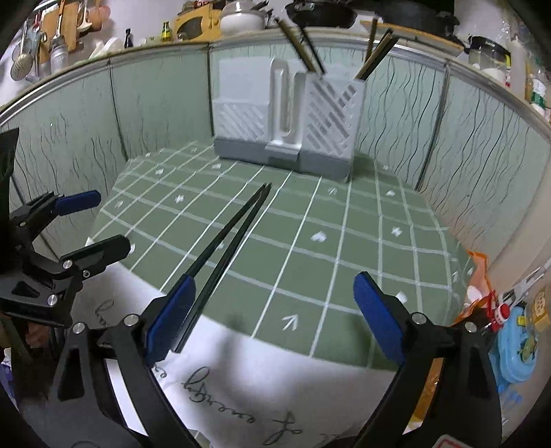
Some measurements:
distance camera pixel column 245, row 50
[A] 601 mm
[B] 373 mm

A

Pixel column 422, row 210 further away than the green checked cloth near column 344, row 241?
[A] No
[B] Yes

B

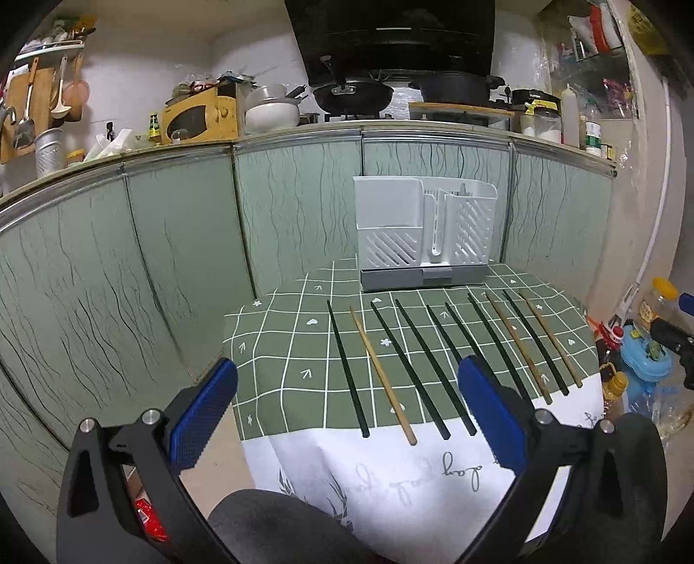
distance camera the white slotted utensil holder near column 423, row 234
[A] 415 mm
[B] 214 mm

A

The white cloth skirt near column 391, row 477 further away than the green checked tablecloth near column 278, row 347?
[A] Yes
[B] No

B

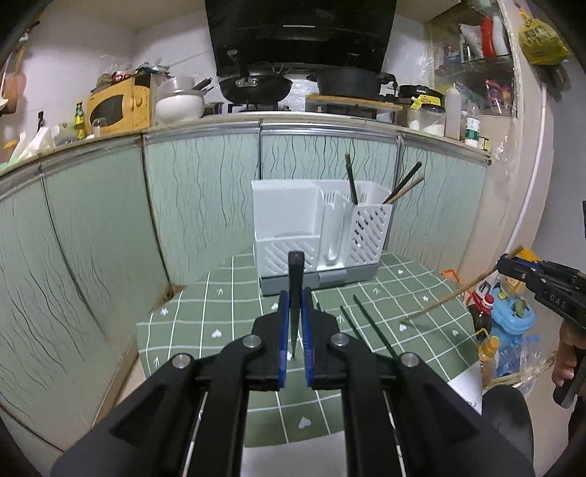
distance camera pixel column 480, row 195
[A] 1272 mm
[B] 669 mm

B

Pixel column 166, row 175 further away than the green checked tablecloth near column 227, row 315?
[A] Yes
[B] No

A

